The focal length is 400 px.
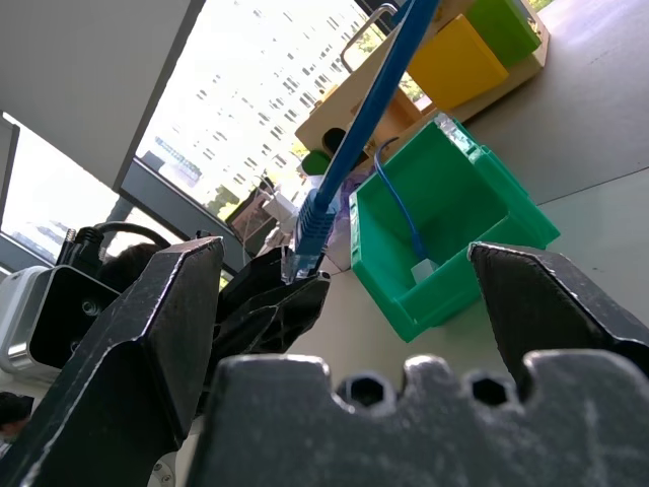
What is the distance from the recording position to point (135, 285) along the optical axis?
0.227 ft

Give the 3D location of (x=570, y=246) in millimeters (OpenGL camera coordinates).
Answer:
(158, -1, -247)

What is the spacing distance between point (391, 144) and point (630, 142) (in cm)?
32.3

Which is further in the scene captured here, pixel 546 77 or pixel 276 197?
pixel 276 197

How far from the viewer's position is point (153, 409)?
0.214ft

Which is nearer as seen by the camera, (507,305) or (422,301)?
(507,305)

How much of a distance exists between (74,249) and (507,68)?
17.27 inches

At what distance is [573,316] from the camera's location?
6.4 cm

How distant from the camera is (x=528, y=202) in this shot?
24.2 cm

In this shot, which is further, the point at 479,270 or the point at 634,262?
the point at 634,262

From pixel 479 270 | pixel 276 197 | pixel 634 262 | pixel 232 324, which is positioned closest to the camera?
pixel 479 270

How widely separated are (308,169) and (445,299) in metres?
0.401

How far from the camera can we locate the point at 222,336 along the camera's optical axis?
0.150 metres

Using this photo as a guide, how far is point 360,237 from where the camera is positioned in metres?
0.333

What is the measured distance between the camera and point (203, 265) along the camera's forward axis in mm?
87

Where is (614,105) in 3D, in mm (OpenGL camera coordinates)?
(222, 104, -294)

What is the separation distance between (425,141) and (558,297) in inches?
13.33

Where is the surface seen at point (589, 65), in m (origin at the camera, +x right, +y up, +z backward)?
(0.248, 0.163, -0.358)

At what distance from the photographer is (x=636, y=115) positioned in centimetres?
27.0

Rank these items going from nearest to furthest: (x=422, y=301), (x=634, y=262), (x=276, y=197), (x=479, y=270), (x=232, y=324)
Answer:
(x=479, y=270) → (x=232, y=324) → (x=634, y=262) → (x=422, y=301) → (x=276, y=197)

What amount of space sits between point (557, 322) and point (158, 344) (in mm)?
66

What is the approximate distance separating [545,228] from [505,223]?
2.2cm

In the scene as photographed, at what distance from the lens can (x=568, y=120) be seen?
0.329 meters
